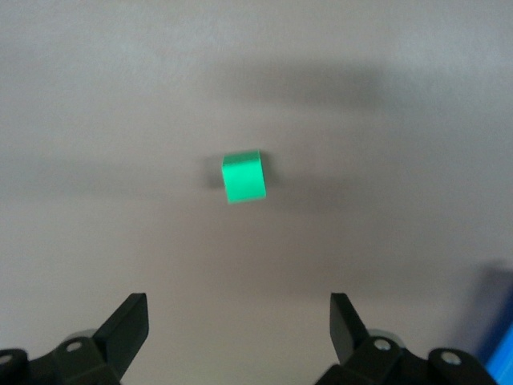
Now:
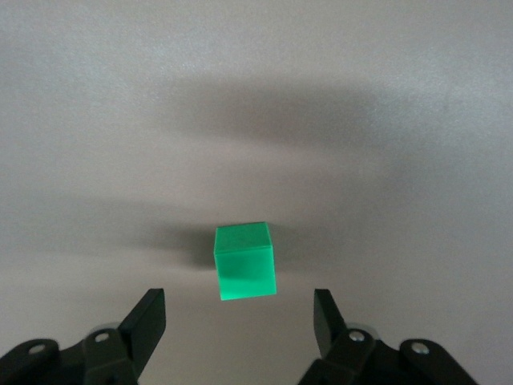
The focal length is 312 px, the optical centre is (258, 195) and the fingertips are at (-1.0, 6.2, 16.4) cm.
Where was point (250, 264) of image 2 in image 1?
[246, 174]
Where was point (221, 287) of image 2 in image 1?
[227, 192]
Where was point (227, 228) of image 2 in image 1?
[234, 155]
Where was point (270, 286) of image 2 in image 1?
[261, 190]
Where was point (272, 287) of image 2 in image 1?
[263, 190]
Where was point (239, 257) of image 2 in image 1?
[238, 169]
